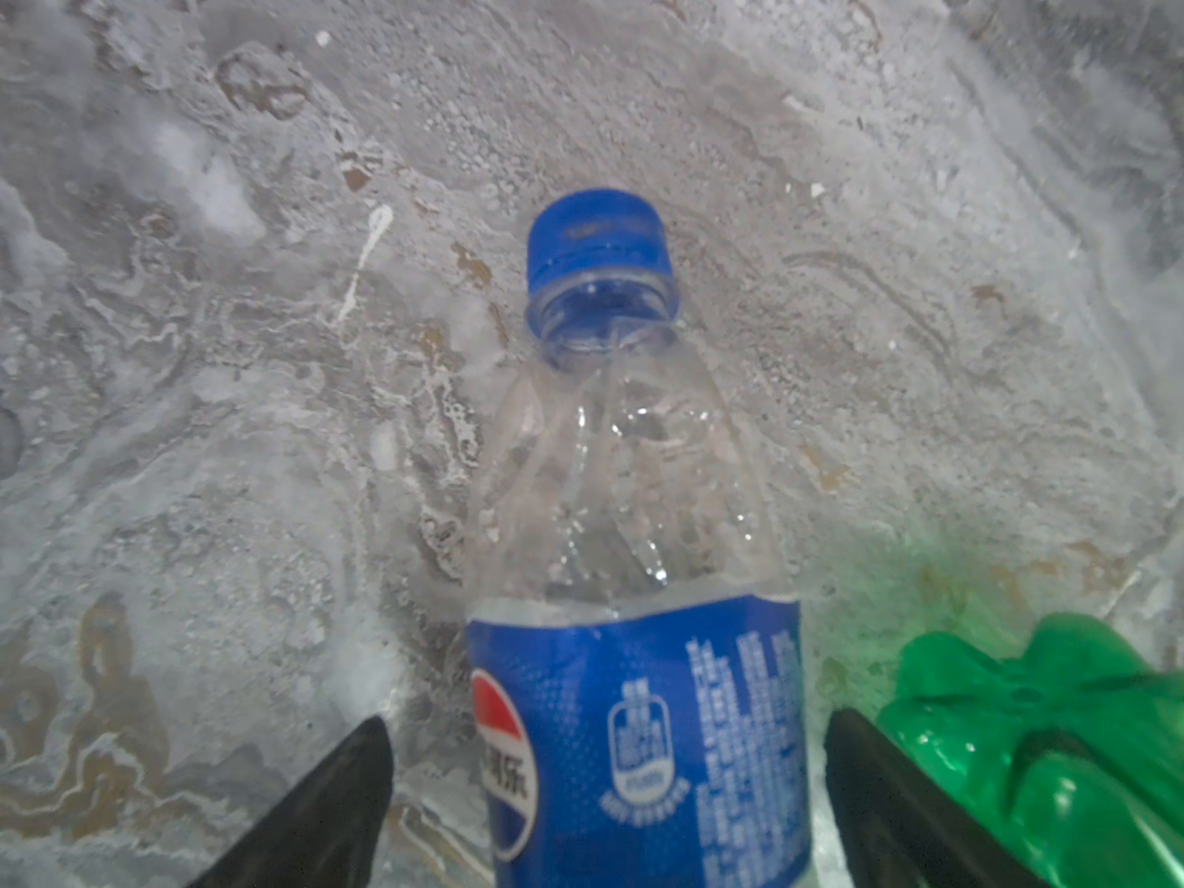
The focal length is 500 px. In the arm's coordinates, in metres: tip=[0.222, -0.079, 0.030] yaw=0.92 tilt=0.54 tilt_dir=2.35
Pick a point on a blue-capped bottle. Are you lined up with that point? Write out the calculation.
Blue-capped bottle: pixel (635, 615)
Spot straight below the gripper: (604, 747)
Error right in the picture ≈ 0.003 m
Error up in the picture ≈ 0.027 m
Picture right, in the arm's axes = (cos(yaw), sin(yaw)) = (cos(0.92), sin(0.92)) = (0.606, 0.796)
Picture up, in the arm's axes = (-sin(yaw), cos(yaw)) = (-0.796, 0.606)
Move = error right · picture right + error up · picture up = 0.003 · (0.606, 0.796) + 0.027 · (-0.796, 0.606) = (-0.020, 0.019) m
New position = tip + move = (0.222, -0.079) + (-0.020, 0.019) = (0.202, -0.060) m
Distance to move = √((-0.020)² + 0.019²) = 0.028 m
Lined up (within 0.02 m)? 0.028 ≥ 0.02, so no
